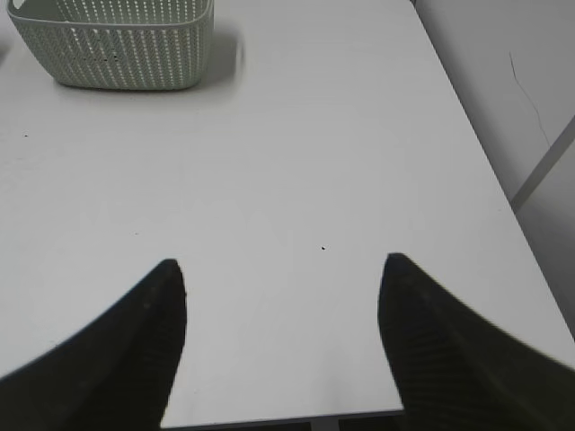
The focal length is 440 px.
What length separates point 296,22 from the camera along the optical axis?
0.623 meters

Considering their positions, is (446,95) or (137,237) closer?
(137,237)

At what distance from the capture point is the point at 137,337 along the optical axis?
0.276ft

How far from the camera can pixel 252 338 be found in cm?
33.9

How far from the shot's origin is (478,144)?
0.484 meters

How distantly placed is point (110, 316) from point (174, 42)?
420 millimetres

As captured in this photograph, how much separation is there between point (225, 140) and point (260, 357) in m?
0.235

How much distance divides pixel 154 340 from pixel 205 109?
0.433 m

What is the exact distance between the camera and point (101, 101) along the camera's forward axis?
0.502m

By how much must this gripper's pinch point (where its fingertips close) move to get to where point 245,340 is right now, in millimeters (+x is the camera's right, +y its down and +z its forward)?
(-32, 83, 216)

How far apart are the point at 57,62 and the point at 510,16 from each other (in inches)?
19.52

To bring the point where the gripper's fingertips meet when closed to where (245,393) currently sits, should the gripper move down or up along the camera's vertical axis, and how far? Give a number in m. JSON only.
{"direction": "down", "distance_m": 0.113}

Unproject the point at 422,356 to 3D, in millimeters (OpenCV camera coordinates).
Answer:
(28, 32, 92)

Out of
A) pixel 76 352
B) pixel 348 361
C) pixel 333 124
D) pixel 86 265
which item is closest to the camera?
pixel 76 352

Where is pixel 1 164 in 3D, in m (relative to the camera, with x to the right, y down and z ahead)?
(-0.284, -0.034, 0.437)

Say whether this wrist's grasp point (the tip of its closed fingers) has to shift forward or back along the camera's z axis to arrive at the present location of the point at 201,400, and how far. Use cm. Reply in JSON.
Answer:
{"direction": "forward", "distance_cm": 19.0}

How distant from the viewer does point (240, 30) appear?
1.991 ft

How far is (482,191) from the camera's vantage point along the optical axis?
441mm

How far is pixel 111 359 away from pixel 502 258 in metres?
0.388

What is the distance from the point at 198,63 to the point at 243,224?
8.09 inches

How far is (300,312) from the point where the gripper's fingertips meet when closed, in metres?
0.242

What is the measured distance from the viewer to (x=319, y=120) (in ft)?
1.631

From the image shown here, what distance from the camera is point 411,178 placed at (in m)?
0.448

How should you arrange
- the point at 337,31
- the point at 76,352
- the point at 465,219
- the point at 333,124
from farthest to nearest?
the point at 337,31 → the point at 333,124 → the point at 465,219 → the point at 76,352

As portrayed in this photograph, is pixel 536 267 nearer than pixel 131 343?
No

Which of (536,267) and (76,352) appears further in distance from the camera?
(536,267)

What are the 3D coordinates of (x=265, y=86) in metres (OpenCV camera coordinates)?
(-0.029, -0.136, 0.532)
